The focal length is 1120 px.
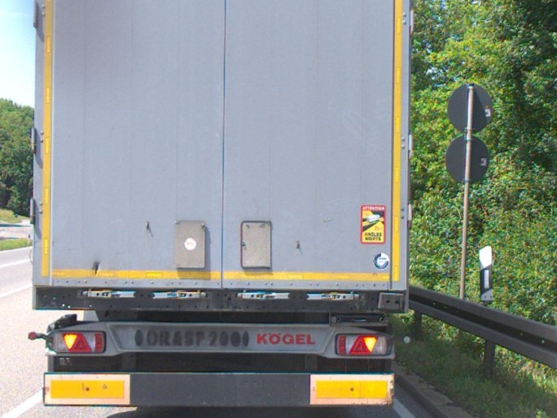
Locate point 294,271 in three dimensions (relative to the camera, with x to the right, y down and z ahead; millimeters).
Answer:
(105, 398, 7510)

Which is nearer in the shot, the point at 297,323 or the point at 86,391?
the point at 86,391

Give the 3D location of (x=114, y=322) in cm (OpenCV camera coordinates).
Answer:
(-144, 95, 981)

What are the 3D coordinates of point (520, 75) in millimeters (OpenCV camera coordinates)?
(3631, -1909, 16883)

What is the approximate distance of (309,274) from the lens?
297 inches

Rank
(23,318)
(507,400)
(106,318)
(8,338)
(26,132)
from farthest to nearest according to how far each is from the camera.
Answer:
(23,318), (8,338), (106,318), (507,400), (26,132)

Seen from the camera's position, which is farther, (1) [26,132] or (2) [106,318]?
(2) [106,318]

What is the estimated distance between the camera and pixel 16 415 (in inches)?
361

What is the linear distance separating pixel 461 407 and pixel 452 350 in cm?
387

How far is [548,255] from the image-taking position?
15.4 metres

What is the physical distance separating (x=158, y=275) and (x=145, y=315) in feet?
2.58

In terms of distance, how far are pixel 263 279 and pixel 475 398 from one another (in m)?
2.92

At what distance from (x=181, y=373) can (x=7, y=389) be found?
2788 millimetres

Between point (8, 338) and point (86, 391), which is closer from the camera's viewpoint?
point (86, 391)

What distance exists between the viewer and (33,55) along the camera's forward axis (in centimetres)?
746

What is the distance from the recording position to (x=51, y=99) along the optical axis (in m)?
7.46

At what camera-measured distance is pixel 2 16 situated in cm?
729

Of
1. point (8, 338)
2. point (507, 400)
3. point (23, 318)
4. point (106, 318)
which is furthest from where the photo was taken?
point (23, 318)

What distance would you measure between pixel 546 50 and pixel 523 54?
1.89 meters

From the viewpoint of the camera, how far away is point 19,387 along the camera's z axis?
35.5 ft

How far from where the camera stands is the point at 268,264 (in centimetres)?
780

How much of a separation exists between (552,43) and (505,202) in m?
5.72

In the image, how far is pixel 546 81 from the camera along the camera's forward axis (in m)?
14.4
